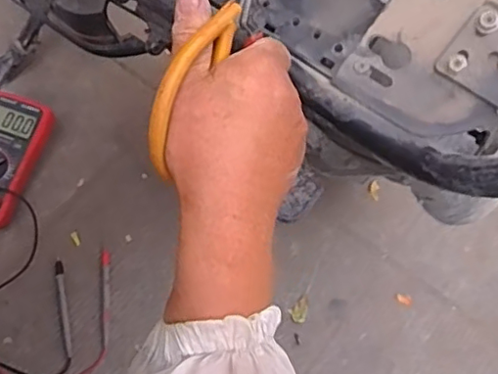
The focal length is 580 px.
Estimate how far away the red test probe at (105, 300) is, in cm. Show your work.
Opposite edges: (105, 249), (104, 350)
True size ≈ 13.6 cm
Size in pixels = sqrt((105 - 104)^2 + (350 - 249)^2) = 101 px
Distance = focal length * true size / size in pixels = 580 * 13.6 / 101 = 78.1 cm
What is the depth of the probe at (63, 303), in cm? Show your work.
Opposite edges: (58, 259), (69, 359)
True size ≈ 13.3 cm
Size in pixels = sqrt((69 - 58)^2 + (359 - 259)^2) = 101 px
Distance = focal length * true size / size in pixels = 580 * 13.3 / 101 = 76.4 cm
